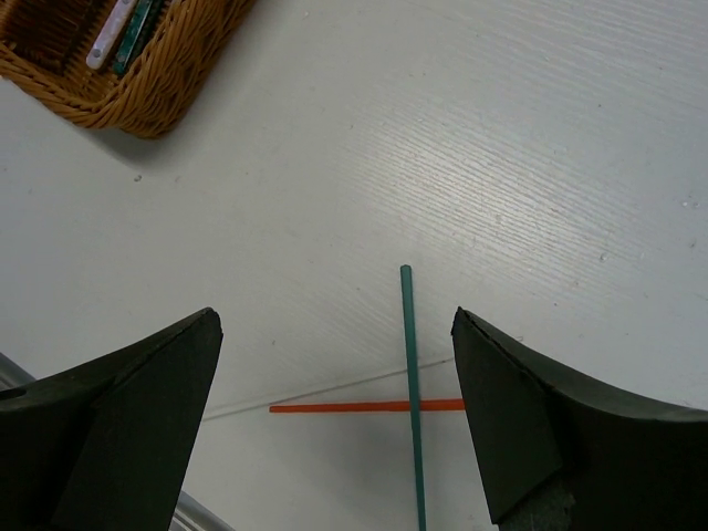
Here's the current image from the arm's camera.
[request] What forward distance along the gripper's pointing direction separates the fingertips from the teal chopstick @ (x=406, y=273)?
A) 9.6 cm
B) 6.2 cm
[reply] A
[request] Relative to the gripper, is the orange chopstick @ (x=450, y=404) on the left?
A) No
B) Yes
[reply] A
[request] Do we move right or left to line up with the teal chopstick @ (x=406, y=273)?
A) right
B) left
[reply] A
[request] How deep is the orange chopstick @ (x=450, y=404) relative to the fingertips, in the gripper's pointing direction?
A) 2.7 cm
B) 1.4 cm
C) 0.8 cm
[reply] A
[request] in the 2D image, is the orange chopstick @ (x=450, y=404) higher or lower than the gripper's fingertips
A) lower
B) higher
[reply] A
